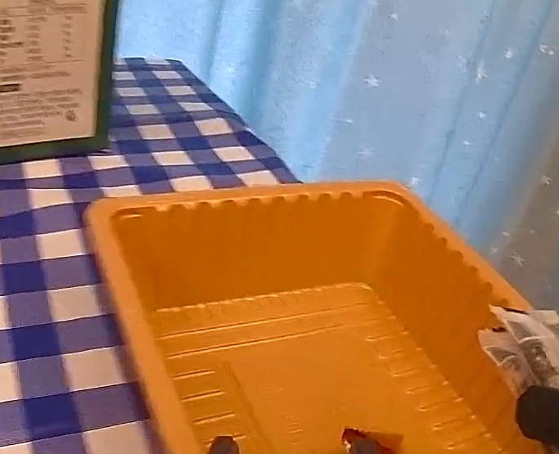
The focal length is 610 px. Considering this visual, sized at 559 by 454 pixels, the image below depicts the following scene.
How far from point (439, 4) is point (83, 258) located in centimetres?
63.2

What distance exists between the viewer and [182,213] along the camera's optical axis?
0.34 metres

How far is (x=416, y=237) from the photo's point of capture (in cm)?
38.7

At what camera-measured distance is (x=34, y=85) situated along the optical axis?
444 mm

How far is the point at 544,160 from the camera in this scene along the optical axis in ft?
3.46

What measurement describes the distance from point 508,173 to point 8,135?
87.1 cm

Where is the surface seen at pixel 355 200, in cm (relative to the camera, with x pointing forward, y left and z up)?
(39.4, -4.9, 1.7)

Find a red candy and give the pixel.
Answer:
(371, 439)

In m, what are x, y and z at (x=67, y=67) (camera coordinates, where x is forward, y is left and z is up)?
(0.451, 0.166, 0.129)

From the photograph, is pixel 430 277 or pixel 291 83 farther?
pixel 291 83

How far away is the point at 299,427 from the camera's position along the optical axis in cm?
30.4

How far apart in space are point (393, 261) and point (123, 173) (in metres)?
0.22

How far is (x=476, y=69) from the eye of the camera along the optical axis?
873 millimetres

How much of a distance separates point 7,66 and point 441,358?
14.73 inches

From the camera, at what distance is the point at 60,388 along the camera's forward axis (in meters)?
0.29

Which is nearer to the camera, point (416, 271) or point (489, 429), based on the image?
point (489, 429)

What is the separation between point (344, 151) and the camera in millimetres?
924

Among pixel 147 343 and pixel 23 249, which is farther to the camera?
pixel 23 249
